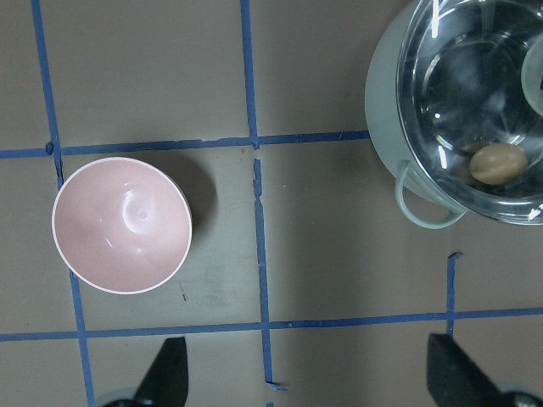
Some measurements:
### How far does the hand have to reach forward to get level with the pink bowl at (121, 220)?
315 mm

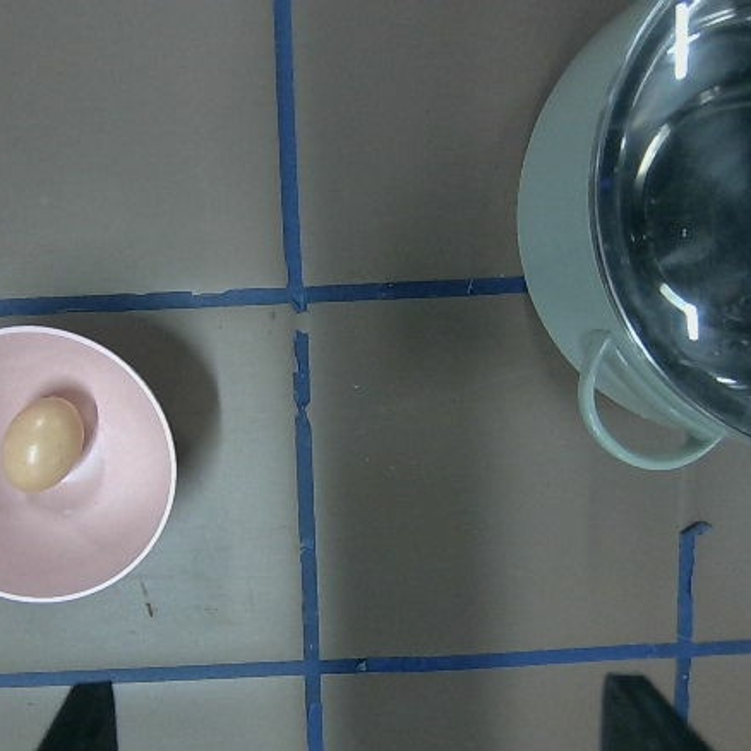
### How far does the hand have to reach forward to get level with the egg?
289 mm

